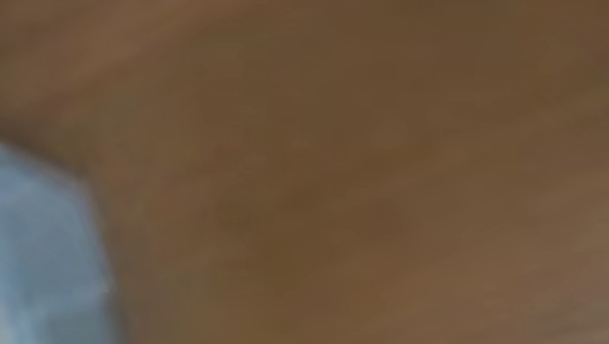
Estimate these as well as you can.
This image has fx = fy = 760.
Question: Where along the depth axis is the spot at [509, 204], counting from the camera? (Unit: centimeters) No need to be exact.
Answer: The camera is 42 centimeters from the spot at [509, 204].

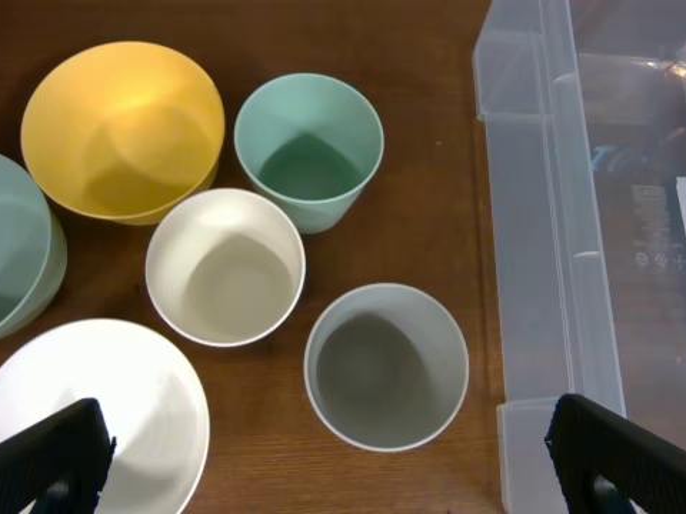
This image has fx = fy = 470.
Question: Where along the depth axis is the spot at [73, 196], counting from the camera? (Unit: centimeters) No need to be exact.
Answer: The camera is 29 centimeters from the spot at [73, 196].

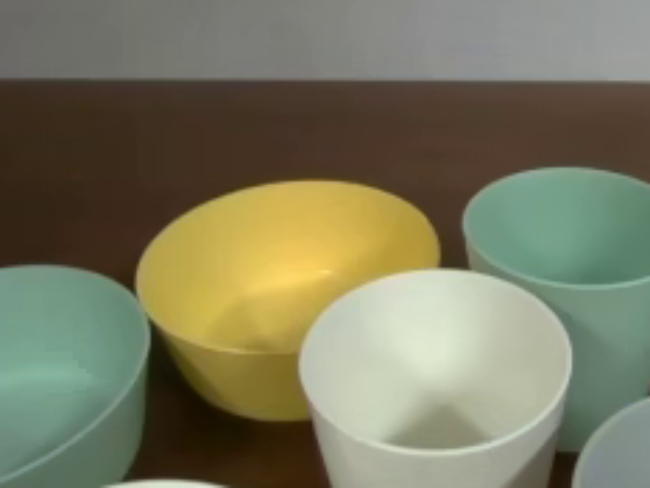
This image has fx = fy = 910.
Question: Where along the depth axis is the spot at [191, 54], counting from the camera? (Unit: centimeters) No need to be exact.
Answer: The camera is 65 centimeters from the spot at [191, 54].

